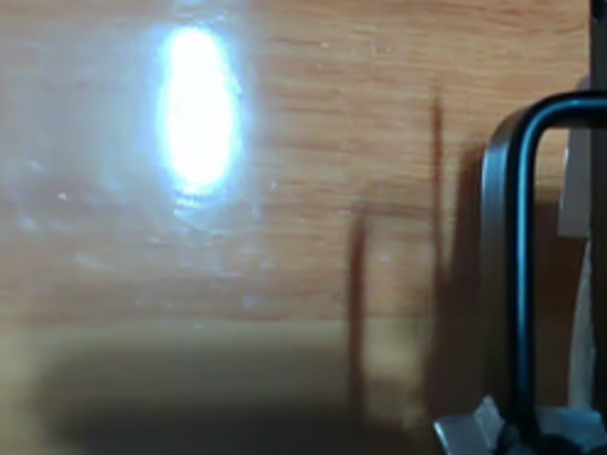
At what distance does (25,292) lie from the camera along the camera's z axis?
1.160 feet

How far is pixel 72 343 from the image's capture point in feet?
1.17

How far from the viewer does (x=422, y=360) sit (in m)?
0.37

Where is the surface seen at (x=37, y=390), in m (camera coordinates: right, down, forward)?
(-0.084, 0.051, 0.354)

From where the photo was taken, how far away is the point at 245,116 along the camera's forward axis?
1.193 feet

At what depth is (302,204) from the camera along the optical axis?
14.43 inches

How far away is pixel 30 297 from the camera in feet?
1.16

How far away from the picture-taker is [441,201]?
374 millimetres

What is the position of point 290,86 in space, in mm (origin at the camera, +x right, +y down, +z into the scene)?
(-4, -47, 366)

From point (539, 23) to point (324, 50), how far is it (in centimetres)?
7.6

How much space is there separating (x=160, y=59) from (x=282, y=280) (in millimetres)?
82

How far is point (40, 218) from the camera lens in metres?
0.35

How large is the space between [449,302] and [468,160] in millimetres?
49

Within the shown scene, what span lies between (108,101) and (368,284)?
10.4cm

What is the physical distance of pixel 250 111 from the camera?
0.36m

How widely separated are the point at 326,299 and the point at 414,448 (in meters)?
0.06

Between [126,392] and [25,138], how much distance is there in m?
0.09

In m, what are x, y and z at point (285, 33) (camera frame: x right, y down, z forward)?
(-0.006, -0.065, 0.365)
